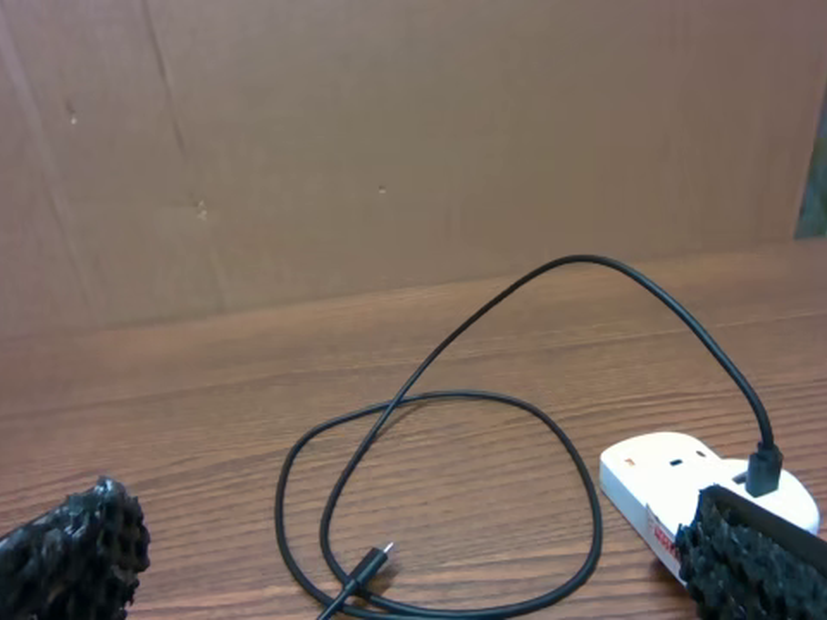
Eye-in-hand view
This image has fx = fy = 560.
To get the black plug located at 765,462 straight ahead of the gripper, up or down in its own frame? Down.
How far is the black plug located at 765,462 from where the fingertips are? Around 0.206 m.
